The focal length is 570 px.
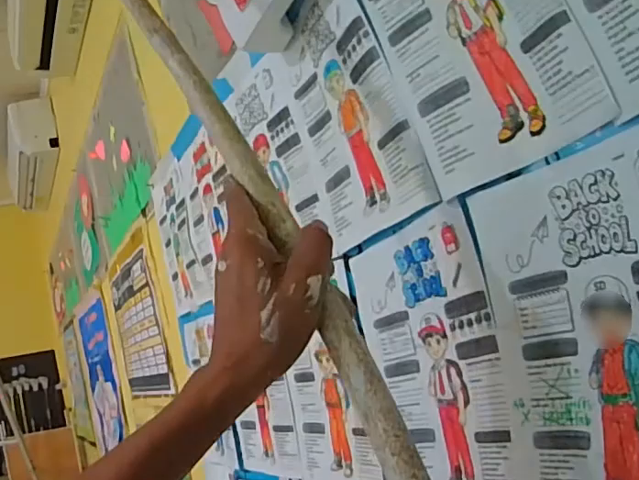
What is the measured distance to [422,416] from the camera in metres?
0.59

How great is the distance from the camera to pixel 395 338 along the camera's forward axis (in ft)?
2.04

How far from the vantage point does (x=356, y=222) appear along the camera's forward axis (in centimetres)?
65.0

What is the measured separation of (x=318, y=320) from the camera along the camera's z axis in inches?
13.71

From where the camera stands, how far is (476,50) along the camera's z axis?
0.47m

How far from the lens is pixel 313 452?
807mm

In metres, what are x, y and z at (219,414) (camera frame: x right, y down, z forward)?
(-0.057, 0.103, 0.320)

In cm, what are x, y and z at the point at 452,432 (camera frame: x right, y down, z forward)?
(14.7, 18.6, 54.8)

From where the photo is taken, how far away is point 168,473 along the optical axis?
0.30 meters

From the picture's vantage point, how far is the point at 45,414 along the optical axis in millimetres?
4304

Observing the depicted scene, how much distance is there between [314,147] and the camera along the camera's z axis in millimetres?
721
